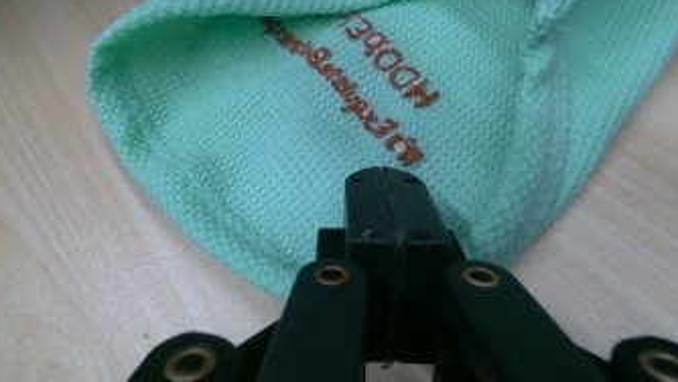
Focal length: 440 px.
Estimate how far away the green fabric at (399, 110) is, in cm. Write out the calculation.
True span ≈ 13.9 cm
Endpoints: (96, 110), (630, 110)
Span in pixels = 630 − 96 = 534 px
Depth = focal length × true span ÷ span in pixels = 440 × 13.9 ÷ 534 = 11.5 cm
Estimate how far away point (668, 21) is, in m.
0.11
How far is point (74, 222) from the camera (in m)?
0.13
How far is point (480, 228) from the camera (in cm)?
9.0
